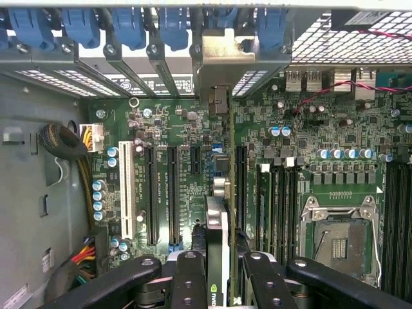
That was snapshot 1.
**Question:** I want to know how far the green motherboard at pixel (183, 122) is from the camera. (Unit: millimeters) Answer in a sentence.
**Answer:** The green motherboard at pixel (183, 122) sits about 230mm away.

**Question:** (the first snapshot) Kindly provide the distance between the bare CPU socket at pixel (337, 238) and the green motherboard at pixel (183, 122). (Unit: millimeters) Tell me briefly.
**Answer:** Close to 182mm.

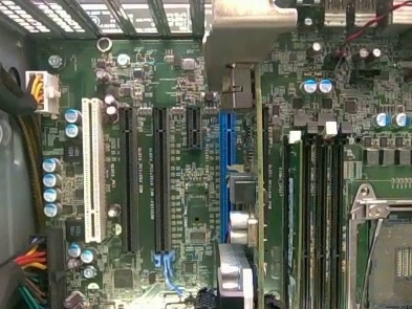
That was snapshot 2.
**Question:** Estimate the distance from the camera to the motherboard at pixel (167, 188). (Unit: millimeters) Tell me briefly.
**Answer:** Depth: 251mm.

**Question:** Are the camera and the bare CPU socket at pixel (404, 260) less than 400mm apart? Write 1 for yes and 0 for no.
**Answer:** 1

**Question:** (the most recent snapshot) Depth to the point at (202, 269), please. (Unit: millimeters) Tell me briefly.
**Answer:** Roughly 259mm from the viewpoint.

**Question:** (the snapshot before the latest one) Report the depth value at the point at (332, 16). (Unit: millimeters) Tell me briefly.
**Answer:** Depth: 101mm.

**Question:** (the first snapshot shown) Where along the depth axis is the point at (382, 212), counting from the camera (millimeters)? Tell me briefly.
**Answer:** About 241mm from the camera.

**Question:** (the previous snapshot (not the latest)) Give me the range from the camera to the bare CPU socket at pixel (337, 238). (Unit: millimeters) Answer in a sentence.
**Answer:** The depth is 240mm.

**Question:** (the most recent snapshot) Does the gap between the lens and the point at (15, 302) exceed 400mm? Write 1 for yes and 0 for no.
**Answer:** 0

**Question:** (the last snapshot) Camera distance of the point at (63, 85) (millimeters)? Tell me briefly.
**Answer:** 259mm.

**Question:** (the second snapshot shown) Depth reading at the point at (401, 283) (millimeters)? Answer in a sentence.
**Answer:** Its depth is about 258mm.

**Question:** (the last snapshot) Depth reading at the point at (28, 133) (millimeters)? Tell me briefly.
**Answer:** About 249mm from the camera.

